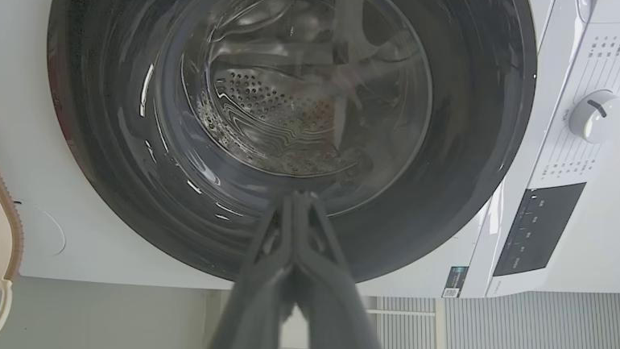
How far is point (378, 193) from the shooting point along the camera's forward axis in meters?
0.505

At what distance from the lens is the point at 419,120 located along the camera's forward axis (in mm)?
452

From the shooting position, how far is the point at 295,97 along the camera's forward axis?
491 millimetres

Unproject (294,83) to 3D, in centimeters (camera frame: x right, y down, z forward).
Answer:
(-1.9, -11.0, 48.1)

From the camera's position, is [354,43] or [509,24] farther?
[354,43]

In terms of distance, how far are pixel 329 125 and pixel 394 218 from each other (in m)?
0.141

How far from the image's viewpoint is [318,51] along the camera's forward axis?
457 mm

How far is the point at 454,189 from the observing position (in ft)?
1.489

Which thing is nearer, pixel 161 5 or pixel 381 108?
pixel 161 5

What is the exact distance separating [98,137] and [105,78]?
6.8cm

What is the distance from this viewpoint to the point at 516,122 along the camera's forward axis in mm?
407

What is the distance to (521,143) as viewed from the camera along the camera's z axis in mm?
456

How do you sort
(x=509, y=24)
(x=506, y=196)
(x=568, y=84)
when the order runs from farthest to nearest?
(x=506, y=196) → (x=568, y=84) → (x=509, y=24)

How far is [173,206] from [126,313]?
687 millimetres

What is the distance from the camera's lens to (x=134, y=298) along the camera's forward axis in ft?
3.438

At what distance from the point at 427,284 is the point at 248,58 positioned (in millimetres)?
392

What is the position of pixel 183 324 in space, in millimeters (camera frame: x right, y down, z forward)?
(-455, 543, 1406)

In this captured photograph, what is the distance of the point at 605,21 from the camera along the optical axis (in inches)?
15.29

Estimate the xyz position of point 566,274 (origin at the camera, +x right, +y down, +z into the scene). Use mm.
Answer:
(408, 159, 624)

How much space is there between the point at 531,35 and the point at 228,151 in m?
0.369

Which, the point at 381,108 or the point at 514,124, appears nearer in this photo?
the point at 514,124

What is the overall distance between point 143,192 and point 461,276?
1.448 ft

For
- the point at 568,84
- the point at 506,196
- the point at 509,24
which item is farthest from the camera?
the point at 506,196
